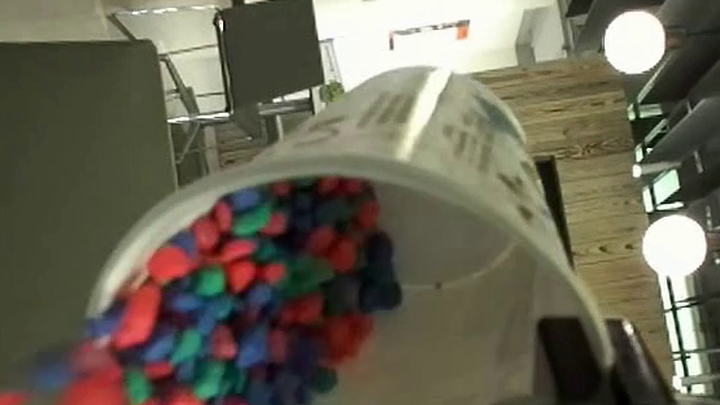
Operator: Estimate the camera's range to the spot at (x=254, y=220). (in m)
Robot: 0.188 metres
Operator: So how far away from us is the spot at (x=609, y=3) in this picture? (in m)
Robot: 5.442 metres
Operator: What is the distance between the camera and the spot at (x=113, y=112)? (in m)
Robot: 0.835 metres
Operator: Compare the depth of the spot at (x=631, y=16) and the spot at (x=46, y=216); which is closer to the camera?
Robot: The spot at (x=46, y=216)
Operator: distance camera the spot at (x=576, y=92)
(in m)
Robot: 5.617 metres
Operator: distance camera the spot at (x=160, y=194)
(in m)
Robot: 0.834 metres
